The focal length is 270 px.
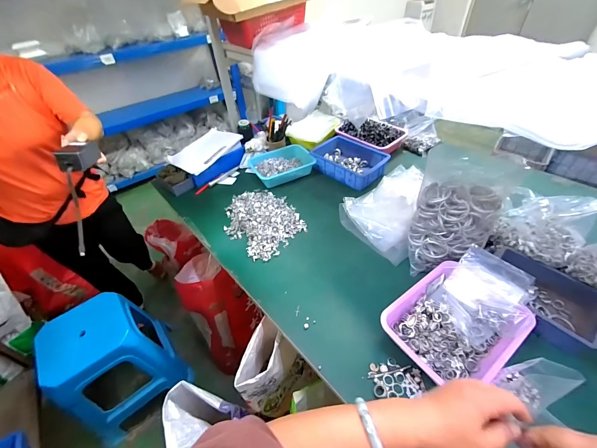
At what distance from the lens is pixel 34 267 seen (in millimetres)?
1300

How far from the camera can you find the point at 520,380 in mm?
513

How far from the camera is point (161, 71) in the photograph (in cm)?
228.9

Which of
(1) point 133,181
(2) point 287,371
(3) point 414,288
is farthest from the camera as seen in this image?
(1) point 133,181

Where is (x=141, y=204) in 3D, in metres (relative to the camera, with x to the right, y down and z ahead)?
(-1.320, -0.163, 2.250)

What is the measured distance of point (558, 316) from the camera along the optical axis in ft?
2.160

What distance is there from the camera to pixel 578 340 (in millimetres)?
575

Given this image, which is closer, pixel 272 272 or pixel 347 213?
pixel 272 272

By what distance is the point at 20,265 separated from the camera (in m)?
1.239

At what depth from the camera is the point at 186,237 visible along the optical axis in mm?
1412

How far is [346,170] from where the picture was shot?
1089 millimetres

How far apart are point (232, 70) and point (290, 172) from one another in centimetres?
184.7

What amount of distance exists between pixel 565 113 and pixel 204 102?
2.459 m

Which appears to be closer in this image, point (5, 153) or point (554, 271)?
point (554, 271)

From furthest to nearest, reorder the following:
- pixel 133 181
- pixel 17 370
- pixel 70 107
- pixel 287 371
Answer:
pixel 133 181 → pixel 17 370 → pixel 70 107 → pixel 287 371

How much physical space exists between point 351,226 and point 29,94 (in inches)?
43.96

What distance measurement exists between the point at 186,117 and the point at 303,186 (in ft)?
6.440

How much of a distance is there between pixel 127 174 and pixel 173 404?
2120 millimetres

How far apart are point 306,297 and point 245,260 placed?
0.224 meters

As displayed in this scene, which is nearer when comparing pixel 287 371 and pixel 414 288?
pixel 414 288

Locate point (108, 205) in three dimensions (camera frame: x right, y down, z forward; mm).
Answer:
(-843, -84, 1190)

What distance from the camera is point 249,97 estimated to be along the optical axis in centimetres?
254.7

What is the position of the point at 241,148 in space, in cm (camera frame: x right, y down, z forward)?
(-26.2, -34.5, 122.4)
